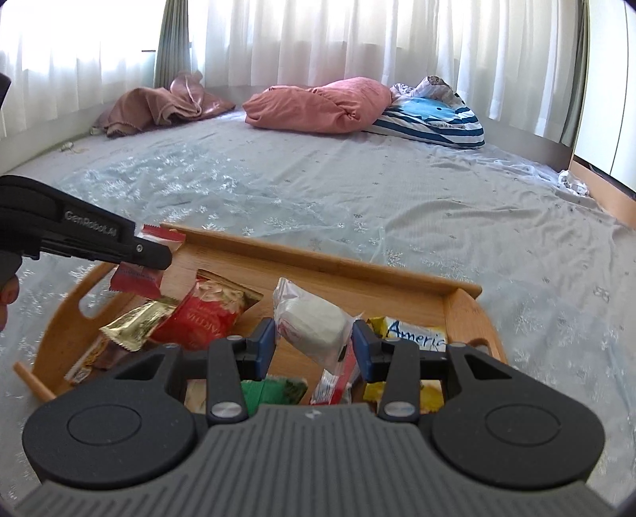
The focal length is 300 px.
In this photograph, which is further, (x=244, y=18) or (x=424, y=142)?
(x=244, y=18)

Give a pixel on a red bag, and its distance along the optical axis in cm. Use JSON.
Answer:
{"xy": [207, 313], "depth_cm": 20.4}

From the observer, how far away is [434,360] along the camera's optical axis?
0.082 meters

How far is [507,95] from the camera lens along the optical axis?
3.726 ft

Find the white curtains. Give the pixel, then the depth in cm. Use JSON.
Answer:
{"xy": [357, 40], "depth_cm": 123.0}

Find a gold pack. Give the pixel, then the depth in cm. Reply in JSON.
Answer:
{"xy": [137, 324], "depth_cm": 20.4}

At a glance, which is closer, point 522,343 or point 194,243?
point 522,343

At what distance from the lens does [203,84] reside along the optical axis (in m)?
1.473

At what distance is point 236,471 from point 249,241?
292 millimetres

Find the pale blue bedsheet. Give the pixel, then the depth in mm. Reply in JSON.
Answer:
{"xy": [357, 191], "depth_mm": 542}

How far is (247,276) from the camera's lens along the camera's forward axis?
0.973ft

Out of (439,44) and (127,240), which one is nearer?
(127,240)

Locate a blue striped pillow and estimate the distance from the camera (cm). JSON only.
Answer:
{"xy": [433, 115], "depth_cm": 103.9}

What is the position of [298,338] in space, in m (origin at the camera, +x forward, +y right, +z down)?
(0.141, -0.008, 0.041)

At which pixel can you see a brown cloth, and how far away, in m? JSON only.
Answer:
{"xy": [159, 105], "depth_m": 0.994}

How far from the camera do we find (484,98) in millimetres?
1190

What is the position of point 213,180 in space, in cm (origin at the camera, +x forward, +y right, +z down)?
(51.6, -18.7, -13.7)

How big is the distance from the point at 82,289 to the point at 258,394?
19.1 cm

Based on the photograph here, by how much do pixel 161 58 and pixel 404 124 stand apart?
137.1 cm

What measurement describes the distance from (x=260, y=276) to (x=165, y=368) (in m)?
0.229

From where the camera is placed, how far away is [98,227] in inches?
4.71

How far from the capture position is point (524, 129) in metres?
1.197

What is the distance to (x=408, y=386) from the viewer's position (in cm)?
6.3
